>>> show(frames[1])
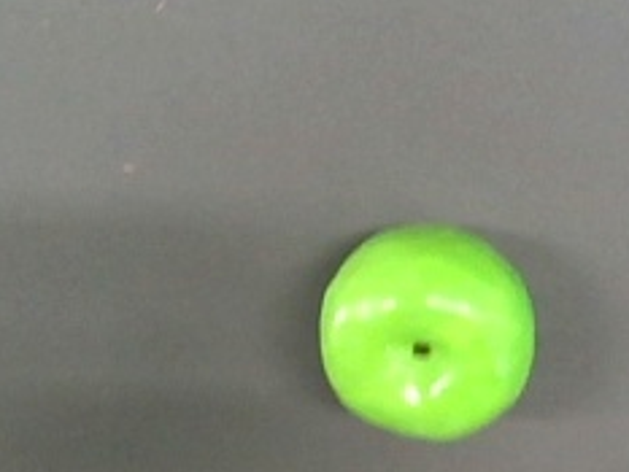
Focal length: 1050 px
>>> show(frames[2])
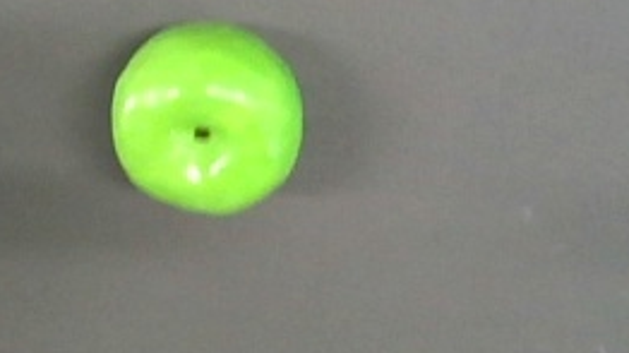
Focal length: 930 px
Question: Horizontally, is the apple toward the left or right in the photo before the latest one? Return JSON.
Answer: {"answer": "right"}

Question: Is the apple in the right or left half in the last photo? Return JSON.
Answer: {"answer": "left"}

